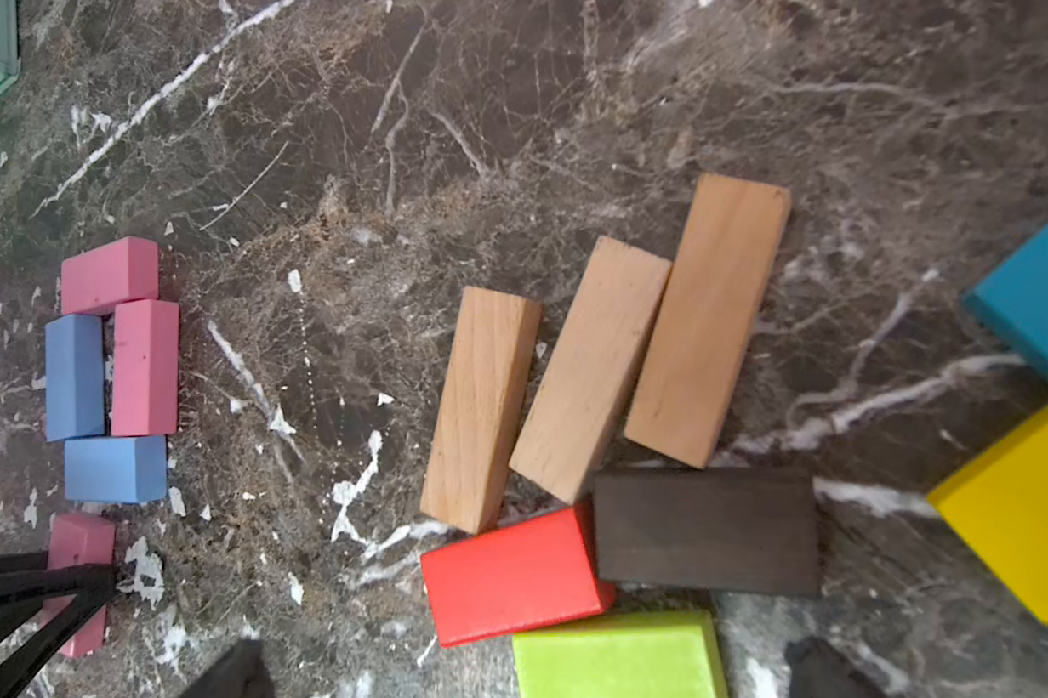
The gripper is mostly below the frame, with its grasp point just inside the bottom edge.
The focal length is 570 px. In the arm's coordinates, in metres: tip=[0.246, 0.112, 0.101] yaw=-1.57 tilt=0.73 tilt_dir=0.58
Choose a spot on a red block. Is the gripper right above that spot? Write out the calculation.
Red block: at (506, 581)
Spot straight below the gripper: (649, 571)
Error right in the picture ≈ -0.046 m
Error up in the picture ≈ -0.007 m
Picture right, in the arm's axes = (cos(yaw), sin(yaw)) = (cos(-1.57), sin(-1.57)) = (0.001, -1.000)
Picture up, in the arm's axes = (-sin(yaw), cos(yaw)) = (1.000, 0.001)
Move = error right × picture right + error up × picture up = -0.046 × (0.001, -1.000) + (-0.007) × (1.000, 0.001) = (-0.007, 0.046) m
Target = tip + move = (0.246, 0.112) + (-0.007, 0.046) = (0.239, 0.158) m
Length of the move = √((-0.007)² + 0.046²) = 0.047 m
Lined up (within 0.02 m)? 0.047 ≥ 0.02, so no
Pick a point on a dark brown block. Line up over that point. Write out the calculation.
Dark brown block: at (687, 528)
Spot straight below the gripper: (649, 571)
Error right in the picture ≈ 0.011 m
Error up in the picture ≈ 0.013 m
Picture right, in the arm's axes = (cos(yaw), sin(yaw)) = (cos(-1.57), sin(-1.57)) = (0.001, -1.000)
Picture up, in the arm's axes = (-sin(yaw), cos(yaw)) = (1.000, 0.001)
Move = error right × picture right + error up × picture up = 0.011 × (0.001, -1.000) + 0.013 × (1.000, 0.001) = (0.013, -0.011) m
Target = tip + move = (0.246, 0.112) + (0.013, -0.011) = (0.259, 0.101) m
Length of the move = √(0.013² + (-0.011)²) = 0.017 m
Lined up already (within 0.02 m)? 0.017 < 0.02, so yes
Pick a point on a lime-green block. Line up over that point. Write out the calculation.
Lime-green block: at (619, 677)
Spot straight below the gripper: (649, 571)
Error right in the picture ≈ -0.010 m
Error up in the picture ≈ -0.028 m
Picture right, in the arm's axes = (cos(yaw), sin(yaw)) = (cos(-1.57), sin(-1.57)) = (0.001, -1.000)
Picture up, in the arm's axes = (-sin(yaw), cos(yaw)) = (1.000, 0.001)
Move = error right × picture right + error up × picture up = -0.010 × (0.001, -1.000) + (-0.028) × (1.000, 0.001) = (-0.028, 0.010) m
Target = tip + move = (0.246, 0.112) + (-0.028, 0.010) = (0.218, 0.122) m
Length of the move = √((-0.028)² + 0.010²) = 0.030 m
Lined up already (within 0.02 m)? 0.030 ≥ 0.02, so no
